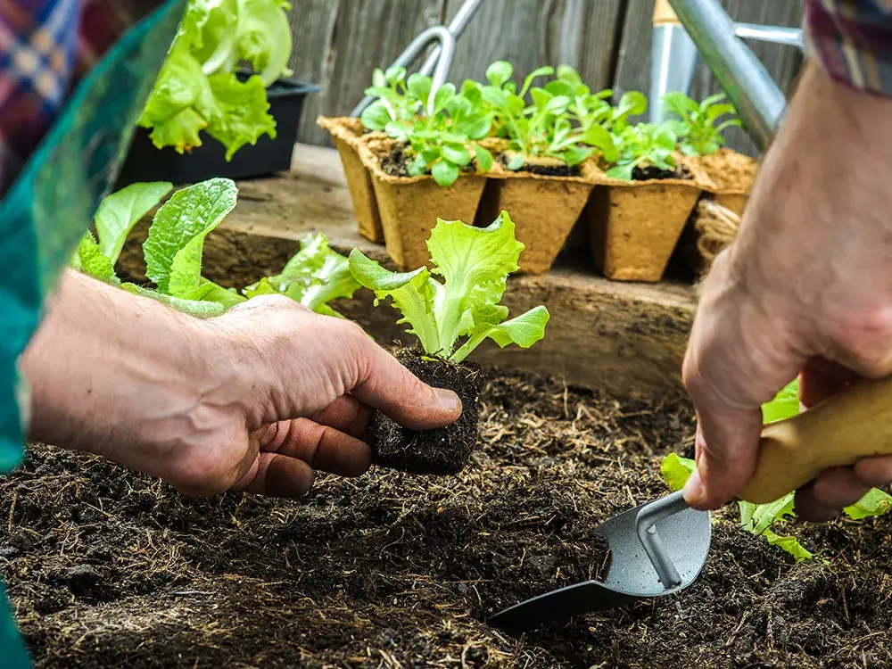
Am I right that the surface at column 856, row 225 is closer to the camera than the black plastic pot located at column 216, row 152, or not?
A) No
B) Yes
B
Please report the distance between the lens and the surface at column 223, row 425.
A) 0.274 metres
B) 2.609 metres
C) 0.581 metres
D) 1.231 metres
C
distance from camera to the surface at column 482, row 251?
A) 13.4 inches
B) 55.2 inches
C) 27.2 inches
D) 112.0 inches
C
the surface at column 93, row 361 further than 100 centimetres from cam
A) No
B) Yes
A
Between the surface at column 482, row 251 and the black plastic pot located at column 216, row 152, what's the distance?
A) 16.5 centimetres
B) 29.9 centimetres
B
